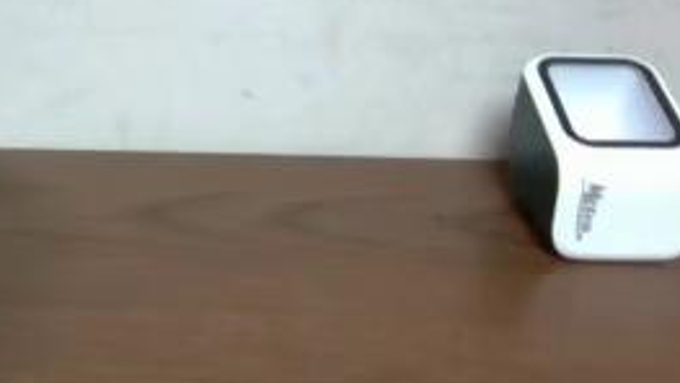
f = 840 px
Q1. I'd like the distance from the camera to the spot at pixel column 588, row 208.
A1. 50.2 centimetres

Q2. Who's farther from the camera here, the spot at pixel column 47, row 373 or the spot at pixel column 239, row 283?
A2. the spot at pixel column 239, row 283

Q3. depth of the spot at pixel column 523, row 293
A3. 47.8 centimetres

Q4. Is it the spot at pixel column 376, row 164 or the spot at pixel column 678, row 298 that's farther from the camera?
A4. the spot at pixel column 376, row 164

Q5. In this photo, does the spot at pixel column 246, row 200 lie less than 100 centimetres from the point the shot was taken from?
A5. yes

